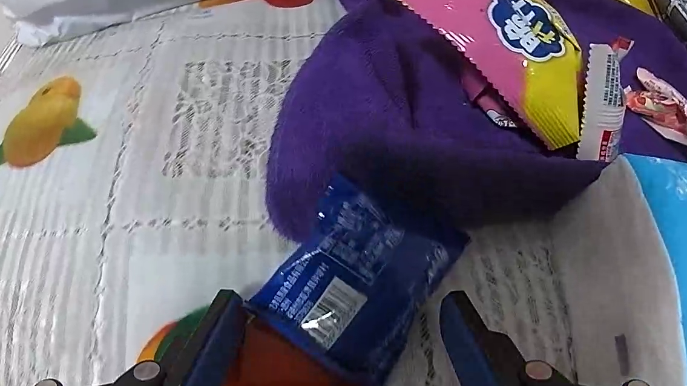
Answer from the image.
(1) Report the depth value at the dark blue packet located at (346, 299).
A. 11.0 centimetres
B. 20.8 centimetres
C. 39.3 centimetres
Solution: A
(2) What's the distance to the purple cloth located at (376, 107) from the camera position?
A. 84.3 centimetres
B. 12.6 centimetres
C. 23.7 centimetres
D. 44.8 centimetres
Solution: B
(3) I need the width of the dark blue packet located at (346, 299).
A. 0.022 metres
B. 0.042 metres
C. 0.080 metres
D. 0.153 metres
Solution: B
